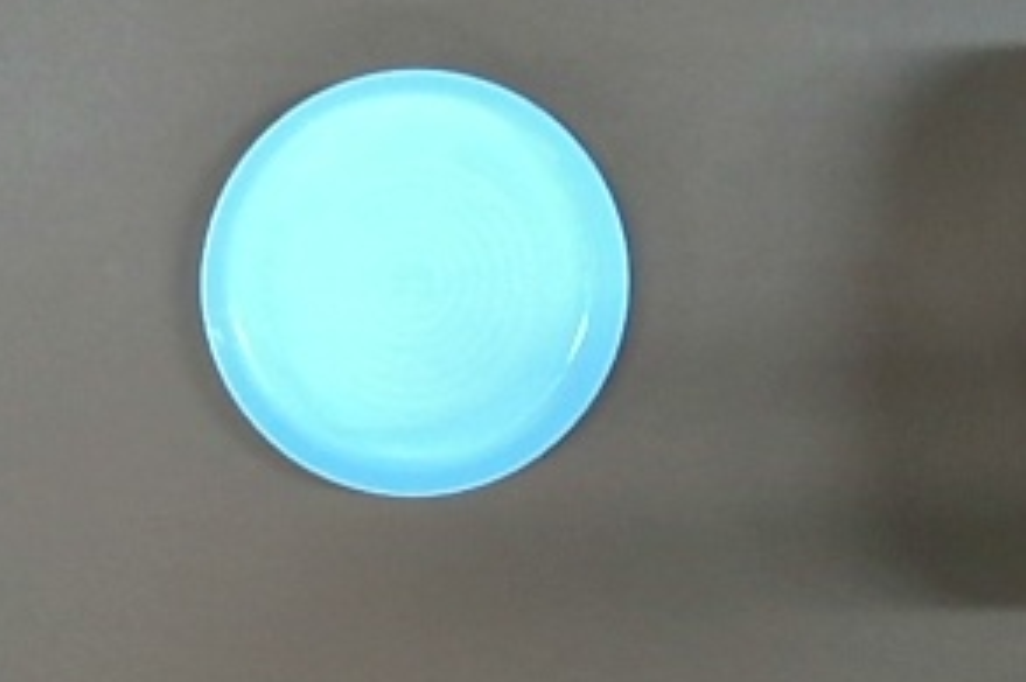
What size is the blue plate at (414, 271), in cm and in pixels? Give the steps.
Actual size ≈ 18.7 cm
Edges: (201, 283), (628, 283)
Apparent size = 628 - 201 = 427 px
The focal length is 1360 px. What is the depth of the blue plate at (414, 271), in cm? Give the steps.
Depth = focal length × actual size / apparent size = 1360 × 18.7 / 427 = 59.6 cm
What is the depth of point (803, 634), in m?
0.628
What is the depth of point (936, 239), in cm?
61.0
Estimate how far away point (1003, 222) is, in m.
0.610
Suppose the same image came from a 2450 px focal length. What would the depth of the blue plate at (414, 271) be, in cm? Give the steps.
Depth = focal length × actual size / apparent size = 2450 × 18.7 / 427 = 107.3 cm
